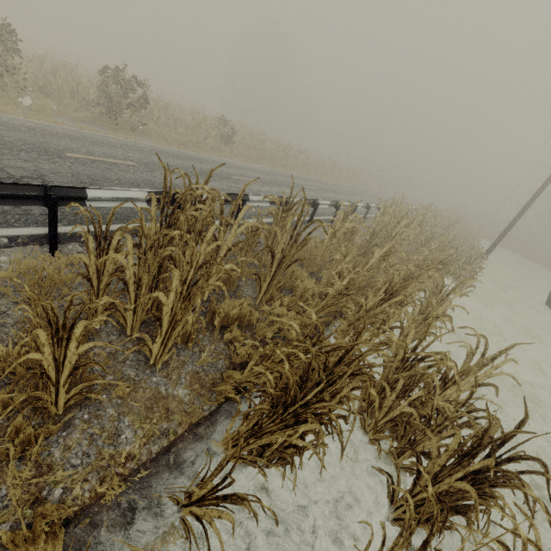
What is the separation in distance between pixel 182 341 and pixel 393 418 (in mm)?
2743

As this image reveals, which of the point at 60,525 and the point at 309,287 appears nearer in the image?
the point at 60,525

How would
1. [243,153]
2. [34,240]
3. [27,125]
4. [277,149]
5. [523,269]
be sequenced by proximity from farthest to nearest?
[523,269]
[277,149]
[243,153]
[27,125]
[34,240]

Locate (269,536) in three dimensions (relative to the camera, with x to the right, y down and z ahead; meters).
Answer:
(-0.05, 2.47, 2.61)

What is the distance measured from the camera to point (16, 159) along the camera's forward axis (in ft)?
18.7

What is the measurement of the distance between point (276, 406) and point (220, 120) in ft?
65.7

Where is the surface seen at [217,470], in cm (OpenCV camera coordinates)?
(-43, 144, 204)

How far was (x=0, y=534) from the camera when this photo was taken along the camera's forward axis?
1.79 meters

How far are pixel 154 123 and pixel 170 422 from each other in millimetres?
16419

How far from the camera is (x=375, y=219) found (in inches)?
444

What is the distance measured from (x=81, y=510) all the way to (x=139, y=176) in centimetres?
737

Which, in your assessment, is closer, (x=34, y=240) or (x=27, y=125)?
(x=34, y=240)

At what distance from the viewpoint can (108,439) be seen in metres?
2.44

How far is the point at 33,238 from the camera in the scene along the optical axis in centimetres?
405

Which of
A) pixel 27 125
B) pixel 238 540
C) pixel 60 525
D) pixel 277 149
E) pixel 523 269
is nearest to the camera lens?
pixel 60 525

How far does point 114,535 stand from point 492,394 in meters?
7.32

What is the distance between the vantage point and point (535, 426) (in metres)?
5.77

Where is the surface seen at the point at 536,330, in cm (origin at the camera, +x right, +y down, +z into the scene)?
(1112, 233, 1173)

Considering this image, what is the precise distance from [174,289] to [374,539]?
11.0 ft

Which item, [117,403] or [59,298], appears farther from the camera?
[59,298]

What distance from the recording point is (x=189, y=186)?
3555 mm
